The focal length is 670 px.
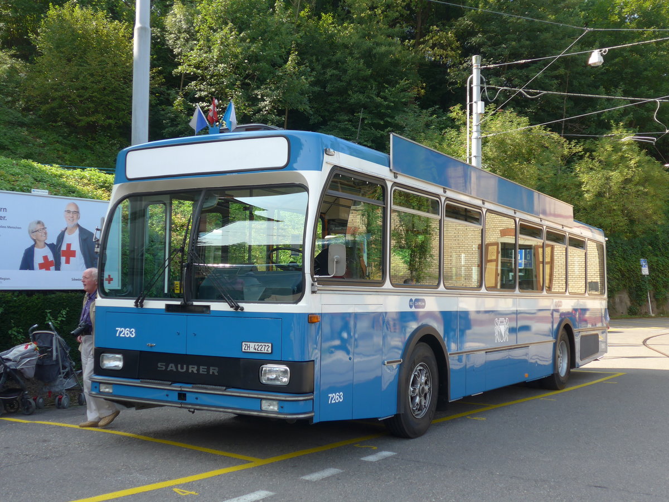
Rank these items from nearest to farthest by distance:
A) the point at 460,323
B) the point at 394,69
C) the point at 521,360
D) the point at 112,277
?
the point at 112,277, the point at 460,323, the point at 521,360, the point at 394,69

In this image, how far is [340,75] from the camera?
119ft

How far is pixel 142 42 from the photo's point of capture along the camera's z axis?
1062cm

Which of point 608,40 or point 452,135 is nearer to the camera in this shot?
point 452,135

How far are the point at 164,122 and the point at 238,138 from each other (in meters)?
27.1

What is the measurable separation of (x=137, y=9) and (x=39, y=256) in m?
4.33

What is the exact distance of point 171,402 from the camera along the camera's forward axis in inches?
235

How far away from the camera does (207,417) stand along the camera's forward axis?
8.20m

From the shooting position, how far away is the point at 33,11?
36.7 metres

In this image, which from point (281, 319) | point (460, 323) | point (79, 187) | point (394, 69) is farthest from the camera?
point (394, 69)

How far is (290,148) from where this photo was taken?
5.86m

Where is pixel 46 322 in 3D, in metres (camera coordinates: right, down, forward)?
(-4.25, 1.05, 9.87)

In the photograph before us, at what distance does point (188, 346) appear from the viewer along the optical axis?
6.01m

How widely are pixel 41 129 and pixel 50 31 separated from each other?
4.71 m

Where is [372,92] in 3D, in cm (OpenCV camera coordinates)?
(199, -838, 3534)

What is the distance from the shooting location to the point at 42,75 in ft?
102

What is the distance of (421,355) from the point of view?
23.8ft

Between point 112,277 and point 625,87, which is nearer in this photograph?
point 112,277

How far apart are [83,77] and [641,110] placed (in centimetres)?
3407

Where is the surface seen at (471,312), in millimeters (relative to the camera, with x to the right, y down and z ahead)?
(1725, 777, 8438)

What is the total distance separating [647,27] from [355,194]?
45.5 meters

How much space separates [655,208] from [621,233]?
2.29 m

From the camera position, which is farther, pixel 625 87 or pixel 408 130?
pixel 625 87
